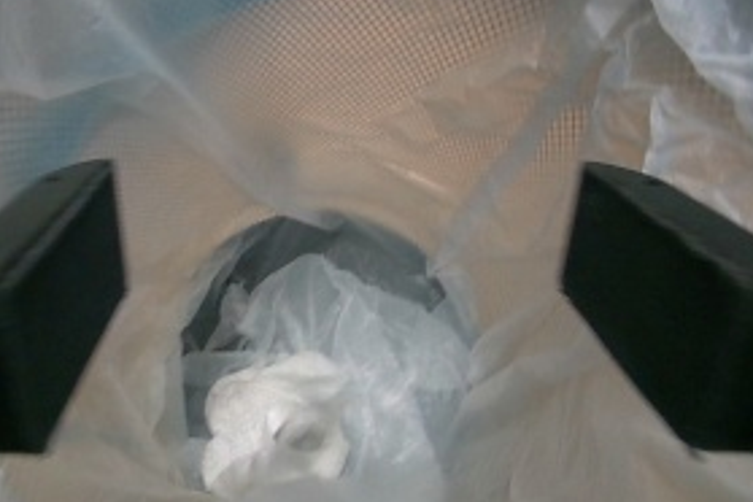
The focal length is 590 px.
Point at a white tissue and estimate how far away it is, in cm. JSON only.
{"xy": [273, 408], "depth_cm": 30.5}
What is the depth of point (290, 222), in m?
0.367
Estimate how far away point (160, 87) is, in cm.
19.3
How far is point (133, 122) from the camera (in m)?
0.211
